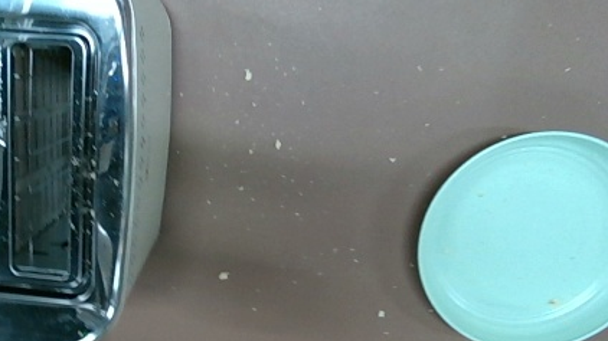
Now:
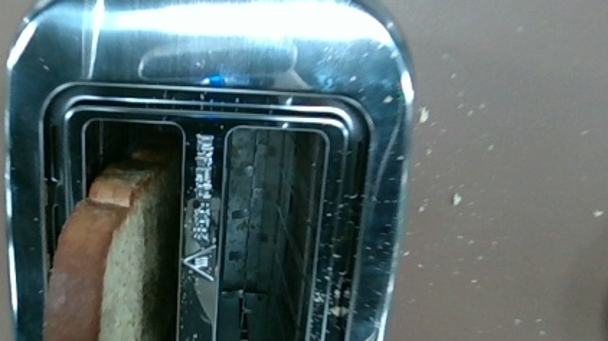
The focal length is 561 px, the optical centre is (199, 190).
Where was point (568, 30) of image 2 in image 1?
[357, 11]
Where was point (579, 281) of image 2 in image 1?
[383, 217]
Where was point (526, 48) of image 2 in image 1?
[326, 23]
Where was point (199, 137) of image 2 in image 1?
out of view
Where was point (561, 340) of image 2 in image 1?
[371, 267]
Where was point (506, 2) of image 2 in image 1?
out of view
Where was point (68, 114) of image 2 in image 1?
out of view
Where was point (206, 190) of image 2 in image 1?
out of view
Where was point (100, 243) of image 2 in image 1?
out of view
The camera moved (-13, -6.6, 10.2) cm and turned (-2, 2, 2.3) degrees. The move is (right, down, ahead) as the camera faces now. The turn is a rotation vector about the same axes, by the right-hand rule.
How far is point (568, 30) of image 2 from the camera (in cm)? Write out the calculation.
Same point in image 1: (357, 11)
Lens distortion: small
Without the rotation = (357, 11) rotated by (2, -2, -2.3) degrees = (330, -15)
Parallax in x = 330 - 568 = -238 px
Pixels from centre = 330 - 199 = 131 px
Depth = (focal length * move right - pixels from centre * move ahead) / parallax = (561 * (-13) - 131 * 10.2) / (-238) = (-7293 - 1336.2) / (-238) = -8629.2 / (-238) = 36.3 cm
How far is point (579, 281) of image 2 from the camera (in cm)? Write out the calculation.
Same point in image 1: (383, 217)
Lens distortion: small
Without the rotation = (383, 217) rotated by (2, -2, -2.3) degrees = (362, 190)
Parallax in x = 362 - 579 = -217 px
Pixels from centre = 362 - 199 = 163 px
Depth = (focal length * move right - pixels from centre * move ahead) / parallax = (561 * (-13) - 163 * 10.2) / (-217) = (-7293 - 1662.6) / (-217) = -8955.6 / (-217) = 41.3 cm
